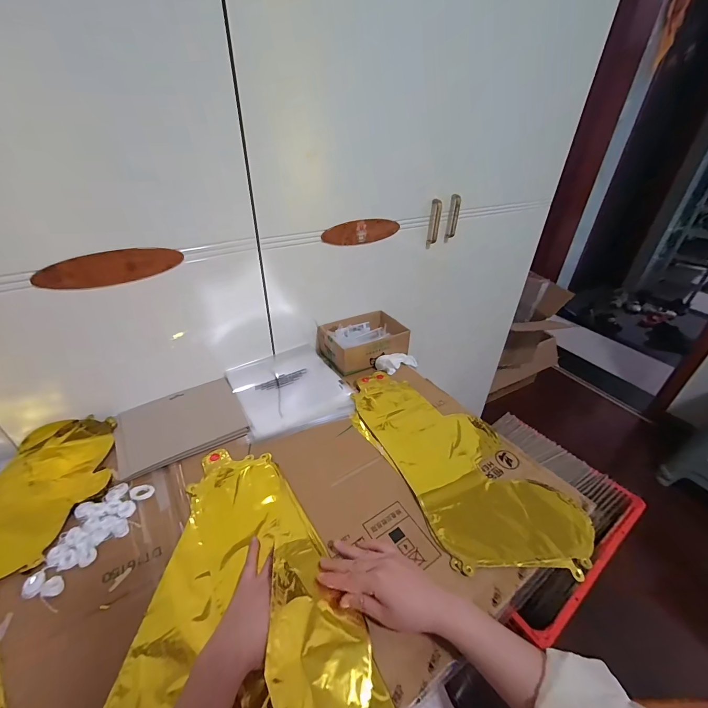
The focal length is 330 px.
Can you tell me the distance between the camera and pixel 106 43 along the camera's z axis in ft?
1.69

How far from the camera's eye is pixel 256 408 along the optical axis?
2.790ft

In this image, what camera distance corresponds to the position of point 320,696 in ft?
1.04

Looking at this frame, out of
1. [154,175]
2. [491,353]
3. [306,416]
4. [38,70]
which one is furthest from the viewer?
[491,353]

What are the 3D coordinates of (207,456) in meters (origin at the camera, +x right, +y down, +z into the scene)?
(-0.246, 0.172, 0.553)

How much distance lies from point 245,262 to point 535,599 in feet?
2.83

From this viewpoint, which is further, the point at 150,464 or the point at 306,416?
the point at 306,416

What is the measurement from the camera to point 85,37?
0.50 m

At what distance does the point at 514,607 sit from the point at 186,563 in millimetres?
586

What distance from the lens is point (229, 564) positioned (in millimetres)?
419

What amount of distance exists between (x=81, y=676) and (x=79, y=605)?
0.243 feet

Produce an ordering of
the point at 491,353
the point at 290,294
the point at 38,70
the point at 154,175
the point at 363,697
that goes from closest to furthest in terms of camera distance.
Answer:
the point at 363,697
the point at 38,70
the point at 154,175
the point at 290,294
the point at 491,353

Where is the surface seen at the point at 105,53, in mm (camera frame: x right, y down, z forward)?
(-389, -470, 518)

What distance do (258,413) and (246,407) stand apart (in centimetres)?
3.8

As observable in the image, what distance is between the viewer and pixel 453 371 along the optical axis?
156.1 cm

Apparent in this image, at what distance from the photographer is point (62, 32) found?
1.573ft

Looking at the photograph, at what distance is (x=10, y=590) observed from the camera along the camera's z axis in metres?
0.39

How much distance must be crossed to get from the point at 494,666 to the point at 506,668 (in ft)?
0.04

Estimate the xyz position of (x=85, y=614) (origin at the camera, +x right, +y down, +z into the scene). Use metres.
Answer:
(-0.304, 0.294, 0.373)

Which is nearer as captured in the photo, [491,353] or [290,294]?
[290,294]

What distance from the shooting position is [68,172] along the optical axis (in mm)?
518

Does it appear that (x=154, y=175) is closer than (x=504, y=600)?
No

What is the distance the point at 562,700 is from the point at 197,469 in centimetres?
51.2
